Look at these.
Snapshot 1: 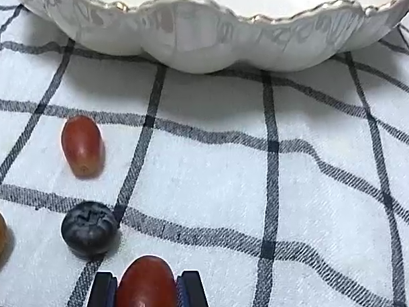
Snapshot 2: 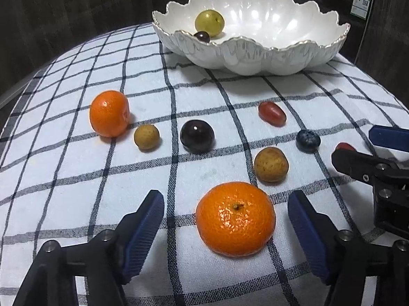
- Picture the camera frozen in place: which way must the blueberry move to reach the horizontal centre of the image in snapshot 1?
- right
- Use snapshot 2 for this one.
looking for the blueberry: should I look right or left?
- right
